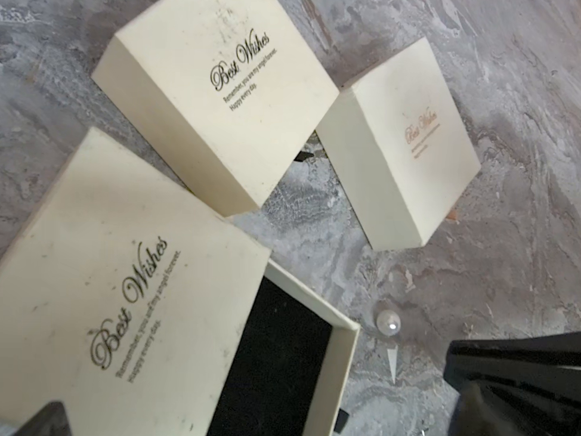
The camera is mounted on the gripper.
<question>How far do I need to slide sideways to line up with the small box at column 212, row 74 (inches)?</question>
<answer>About 0.7 in to the left, I think.</answer>
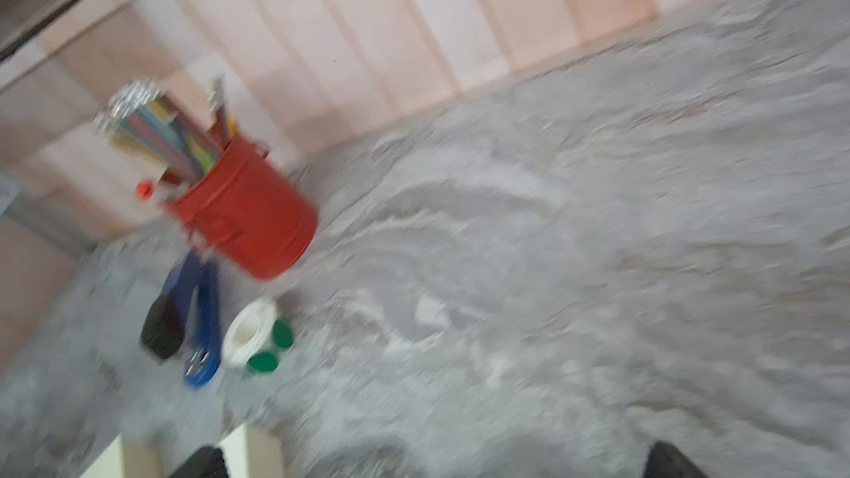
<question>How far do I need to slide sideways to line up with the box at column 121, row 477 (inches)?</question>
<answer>About 9.3 in to the left, I think.</answer>
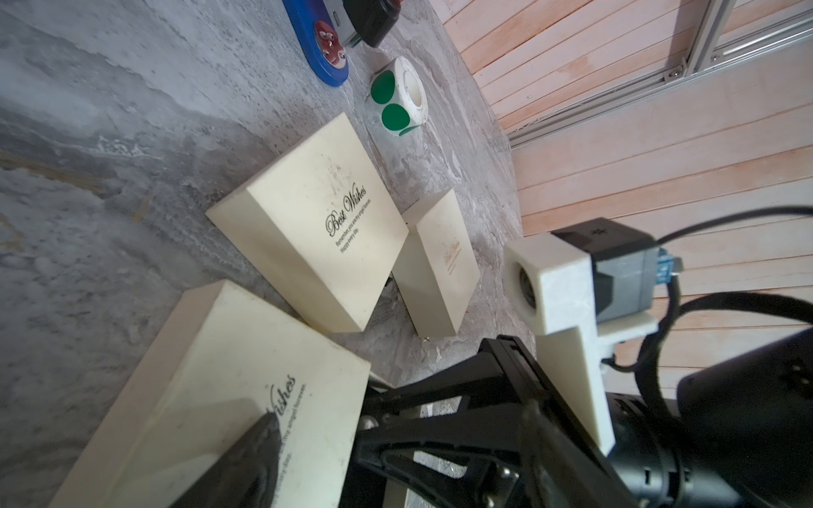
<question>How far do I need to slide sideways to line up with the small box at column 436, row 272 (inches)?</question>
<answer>About 1.1 in to the right, I think.</answer>
